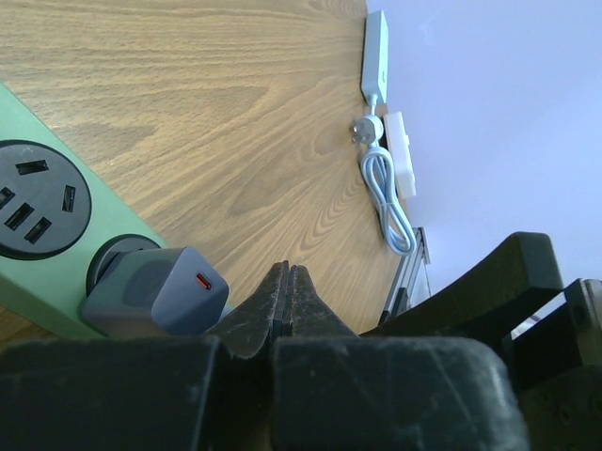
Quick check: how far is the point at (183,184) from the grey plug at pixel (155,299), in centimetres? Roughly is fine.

Roughly 11 cm.

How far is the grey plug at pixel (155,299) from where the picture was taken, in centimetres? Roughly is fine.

11 cm or so.

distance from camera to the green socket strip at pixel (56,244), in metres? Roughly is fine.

0.11 m, roughly.

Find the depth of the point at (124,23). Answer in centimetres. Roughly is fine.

Roughly 18 cm from the viewpoint.

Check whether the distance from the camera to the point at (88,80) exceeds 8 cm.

yes

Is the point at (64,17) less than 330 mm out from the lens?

yes

